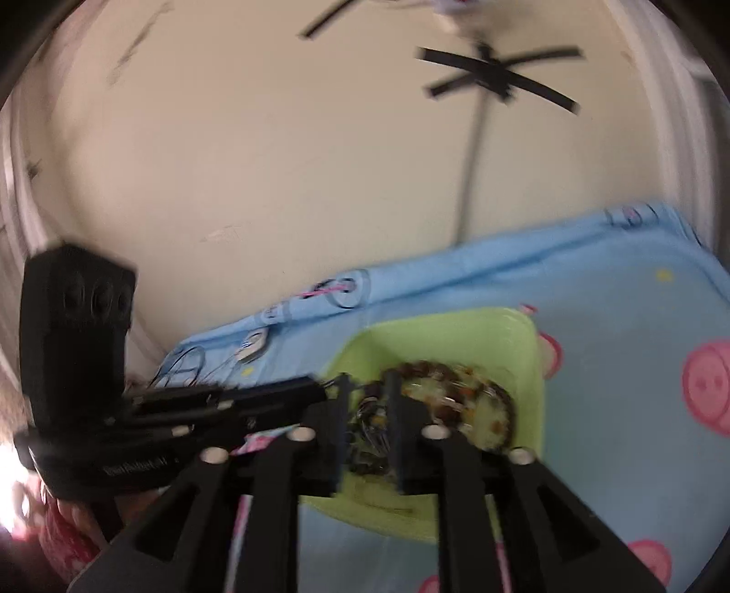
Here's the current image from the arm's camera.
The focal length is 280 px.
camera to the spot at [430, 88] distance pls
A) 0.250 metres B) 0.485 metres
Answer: A
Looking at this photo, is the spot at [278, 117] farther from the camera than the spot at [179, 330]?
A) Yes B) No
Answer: B
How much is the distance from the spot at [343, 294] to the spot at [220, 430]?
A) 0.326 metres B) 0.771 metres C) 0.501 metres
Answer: A
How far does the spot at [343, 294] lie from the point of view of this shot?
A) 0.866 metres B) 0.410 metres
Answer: B
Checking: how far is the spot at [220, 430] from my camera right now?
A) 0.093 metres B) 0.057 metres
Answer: A
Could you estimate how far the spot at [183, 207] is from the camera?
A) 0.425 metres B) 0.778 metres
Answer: A
